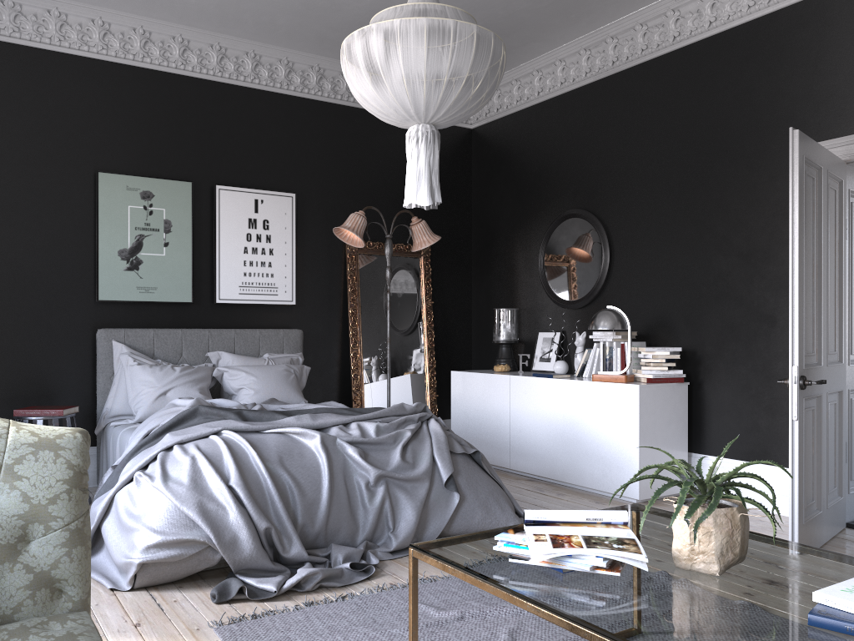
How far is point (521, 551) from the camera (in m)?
2.24
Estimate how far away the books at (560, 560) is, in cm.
222.9
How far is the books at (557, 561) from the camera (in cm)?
224.1
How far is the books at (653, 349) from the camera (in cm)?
574.4
